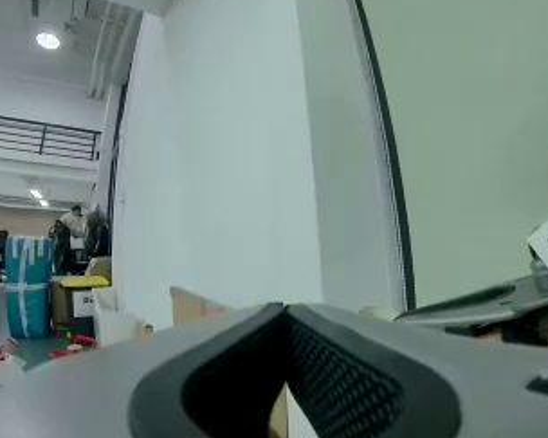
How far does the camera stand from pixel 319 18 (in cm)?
47.5

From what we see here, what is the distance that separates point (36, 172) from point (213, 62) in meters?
6.953

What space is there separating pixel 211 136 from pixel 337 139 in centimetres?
45.2

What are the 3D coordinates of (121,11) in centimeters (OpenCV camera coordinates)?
(-306.8, -393.0, 397.1)

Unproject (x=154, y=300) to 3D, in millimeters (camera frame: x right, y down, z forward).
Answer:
(-548, 383, 1202)

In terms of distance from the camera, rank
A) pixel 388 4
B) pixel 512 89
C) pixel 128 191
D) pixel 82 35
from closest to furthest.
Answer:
1. pixel 512 89
2. pixel 388 4
3. pixel 128 191
4. pixel 82 35

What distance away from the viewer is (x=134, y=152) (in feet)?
5.934

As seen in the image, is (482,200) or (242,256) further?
(242,256)

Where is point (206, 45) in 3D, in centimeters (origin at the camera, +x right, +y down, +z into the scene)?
(-26.8, -65.6, 89.4)

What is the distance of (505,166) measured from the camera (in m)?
0.362

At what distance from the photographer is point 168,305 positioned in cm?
102.4

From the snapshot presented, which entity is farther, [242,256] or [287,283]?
[242,256]

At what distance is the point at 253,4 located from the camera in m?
0.659

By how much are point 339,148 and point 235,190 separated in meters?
0.293

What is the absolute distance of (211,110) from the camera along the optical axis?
2.593ft

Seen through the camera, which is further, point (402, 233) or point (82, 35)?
point (82, 35)

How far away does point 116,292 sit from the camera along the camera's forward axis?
216.8 cm

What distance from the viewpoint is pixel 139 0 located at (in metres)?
1.369

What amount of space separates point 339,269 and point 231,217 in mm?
318

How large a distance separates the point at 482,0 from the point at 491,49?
0.119 m

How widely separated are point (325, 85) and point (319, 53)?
0.246 feet

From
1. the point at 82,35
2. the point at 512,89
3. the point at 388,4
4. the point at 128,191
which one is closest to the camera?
the point at 512,89

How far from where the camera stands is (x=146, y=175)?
55.75 inches
